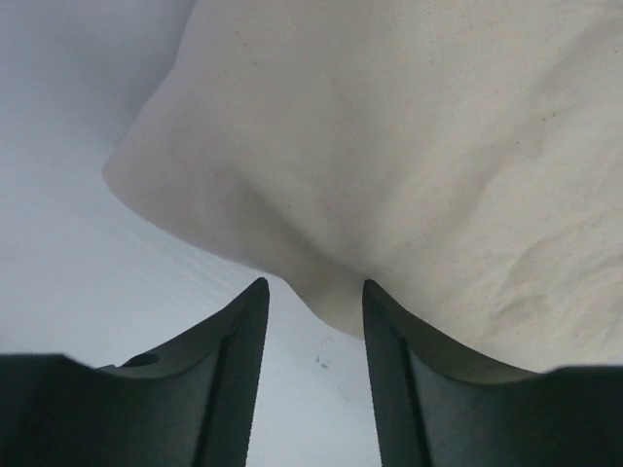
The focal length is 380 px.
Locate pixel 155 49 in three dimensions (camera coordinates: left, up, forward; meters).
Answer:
(0.068, 0.078, 0.157)

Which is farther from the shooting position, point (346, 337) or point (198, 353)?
point (346, 337)

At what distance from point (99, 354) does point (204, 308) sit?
71 mm

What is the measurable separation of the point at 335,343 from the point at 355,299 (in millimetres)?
79

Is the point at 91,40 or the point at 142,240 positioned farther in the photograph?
the point at 142,240

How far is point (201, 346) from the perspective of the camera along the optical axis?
0.270 ft

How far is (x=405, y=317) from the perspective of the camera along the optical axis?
0.104m

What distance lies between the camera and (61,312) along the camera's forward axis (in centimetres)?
20.8

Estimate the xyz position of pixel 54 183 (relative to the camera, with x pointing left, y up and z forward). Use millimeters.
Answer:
(124, 25, 176)

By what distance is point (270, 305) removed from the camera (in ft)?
0.743

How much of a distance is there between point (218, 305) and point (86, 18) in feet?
0.489

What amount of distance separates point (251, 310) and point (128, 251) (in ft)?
0.385

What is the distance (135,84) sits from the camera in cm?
16.2

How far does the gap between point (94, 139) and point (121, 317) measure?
102 millimetres

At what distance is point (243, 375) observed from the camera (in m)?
0.101

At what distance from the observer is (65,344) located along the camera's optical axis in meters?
0.218

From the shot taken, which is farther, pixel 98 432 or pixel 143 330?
pixel 143 330

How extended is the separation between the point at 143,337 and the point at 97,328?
1.00 inches

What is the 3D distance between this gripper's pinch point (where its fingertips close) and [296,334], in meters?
0.101

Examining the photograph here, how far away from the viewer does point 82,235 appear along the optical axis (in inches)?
7.47

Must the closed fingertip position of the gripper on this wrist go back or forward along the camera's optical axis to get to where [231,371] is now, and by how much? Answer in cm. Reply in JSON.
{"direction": "back", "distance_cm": 6.4}

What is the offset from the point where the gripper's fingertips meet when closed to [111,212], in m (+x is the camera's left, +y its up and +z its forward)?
(0.101, 0.032, 0.038)

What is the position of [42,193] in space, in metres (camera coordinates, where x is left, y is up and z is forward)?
(0.130, 0.020, 0.177)

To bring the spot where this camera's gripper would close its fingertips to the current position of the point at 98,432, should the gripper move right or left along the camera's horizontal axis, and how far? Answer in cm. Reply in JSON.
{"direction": "left", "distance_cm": 2.2}

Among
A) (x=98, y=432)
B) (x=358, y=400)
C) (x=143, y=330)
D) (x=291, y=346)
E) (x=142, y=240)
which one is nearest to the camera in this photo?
(x=98, y=432)

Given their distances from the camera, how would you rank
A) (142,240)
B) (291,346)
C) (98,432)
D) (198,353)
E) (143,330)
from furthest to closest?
(291,346)
(143,330)
(142,240)
(198,353)
(98,432)

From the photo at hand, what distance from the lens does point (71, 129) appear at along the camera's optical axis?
0.167m
